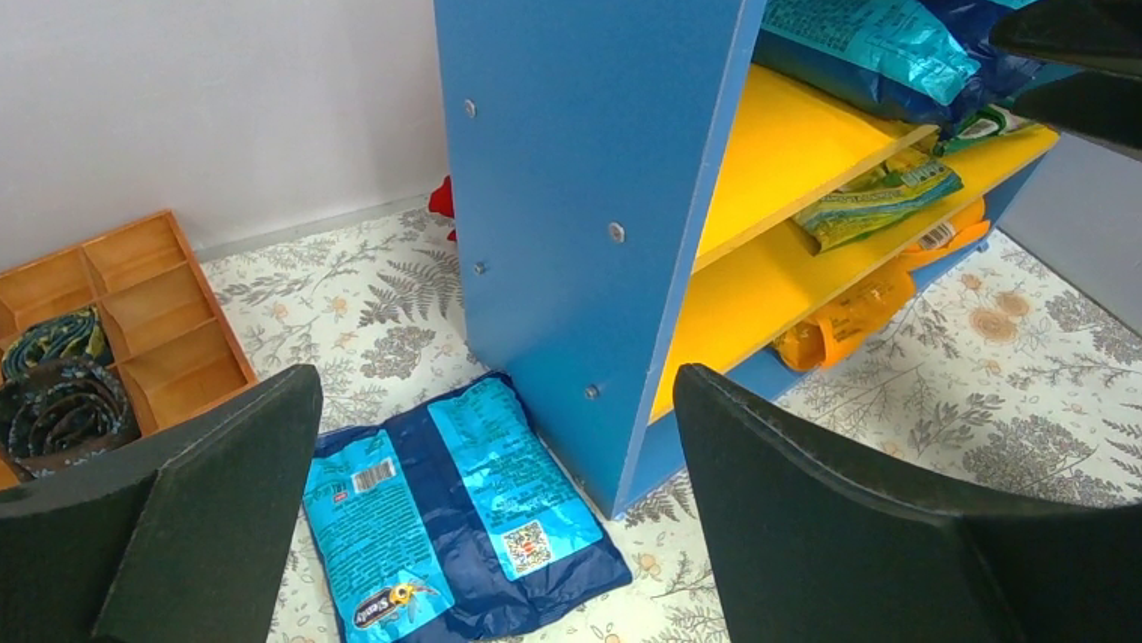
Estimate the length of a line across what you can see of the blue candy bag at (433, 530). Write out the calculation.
Real span ~ 17.9 cm
Edge pixels: (325, 570), (568, 481)
Span in the image = sqrt((568 - 325)**2 + (570 - 481)**2) = 259 px
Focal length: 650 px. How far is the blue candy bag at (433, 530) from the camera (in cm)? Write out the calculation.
Depth = focal length * real span / span in the image = 650 * 17.9 / 259 = 44.9 cm
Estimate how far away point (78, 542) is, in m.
0.064
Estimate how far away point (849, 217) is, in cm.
46.1
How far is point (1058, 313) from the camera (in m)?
0.608
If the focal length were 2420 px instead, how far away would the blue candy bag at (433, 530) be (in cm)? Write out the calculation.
Depth = focal length * real span / span in the image = 2420 * 17.9 / 259 = 167.3 cm
